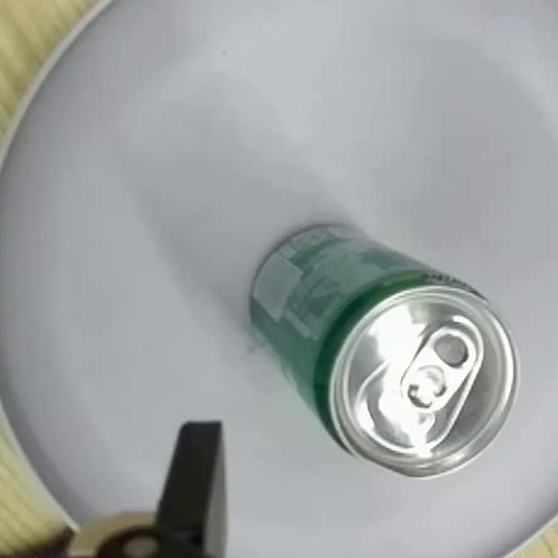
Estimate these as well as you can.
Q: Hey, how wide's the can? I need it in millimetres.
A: 53 mm
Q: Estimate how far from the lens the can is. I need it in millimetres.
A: 240 mm
